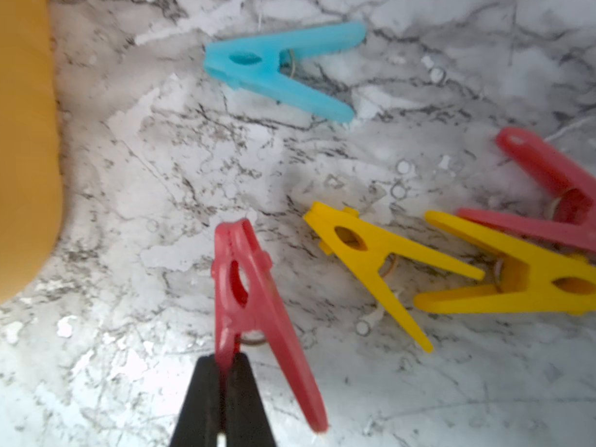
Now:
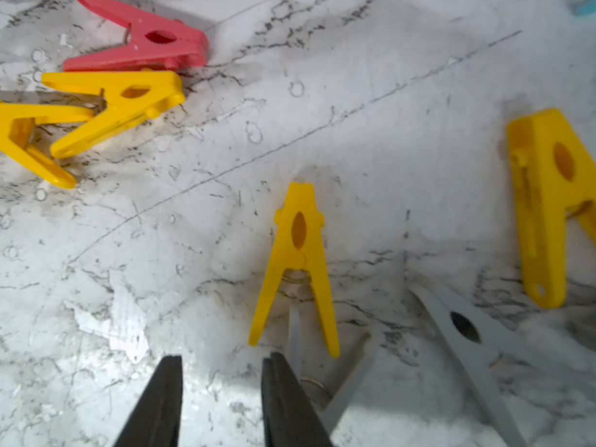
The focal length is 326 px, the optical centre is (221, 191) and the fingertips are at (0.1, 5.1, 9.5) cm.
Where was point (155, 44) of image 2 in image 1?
out of view
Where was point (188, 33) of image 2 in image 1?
out of view
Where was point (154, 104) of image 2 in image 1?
[592, 308]
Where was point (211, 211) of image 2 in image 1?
[589, 437]
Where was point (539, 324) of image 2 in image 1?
out of view
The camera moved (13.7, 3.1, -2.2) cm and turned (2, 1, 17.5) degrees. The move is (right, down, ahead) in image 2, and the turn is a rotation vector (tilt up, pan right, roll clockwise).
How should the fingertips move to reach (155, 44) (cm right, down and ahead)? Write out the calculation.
Match in image 1: out of view, so can't triangulate
Depth by eye ≈ 11.8 cm
Right of the camera ≈ -2.4 cm
Down from the camera ≈ -4.9 cm
Offset = (right, down, depth) - fingertips = (-2.4, -4.9, 11.8) - (0.1, 5.1, 9.5) = (-2.5, -10.0, 2.3) cm
Between the fingers? no
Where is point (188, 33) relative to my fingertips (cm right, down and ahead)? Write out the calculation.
Match in image 1: out of view, so can't triangulate
Depth by eye ≈ 11.6 cm
Right of the camera ≈ -1.2 cm
Down from the camera ≈ -5.2 cm
Offset = (right, down, depth) - fingertips = (-1.2, -5.2, 11.6) - (0.1, 5.1, 9.5) = (-1.3, -10.3, 2.1) cm
Between the fingers? no
